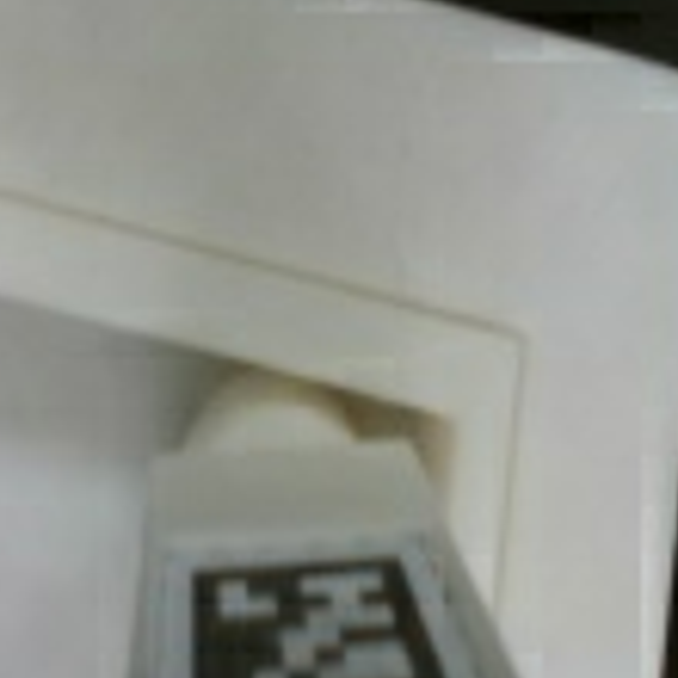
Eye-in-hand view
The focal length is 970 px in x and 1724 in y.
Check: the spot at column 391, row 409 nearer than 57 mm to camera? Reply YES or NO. NO.
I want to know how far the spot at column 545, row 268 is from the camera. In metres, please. Approx. 0.119 m.
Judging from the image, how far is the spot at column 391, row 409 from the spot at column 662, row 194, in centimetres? Approx. 3.5 cm.
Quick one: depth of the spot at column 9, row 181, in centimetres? Approx. 11.1 cm.
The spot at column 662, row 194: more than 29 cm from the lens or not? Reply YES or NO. NO.
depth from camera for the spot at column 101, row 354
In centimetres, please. Approx. 13.8 cm.
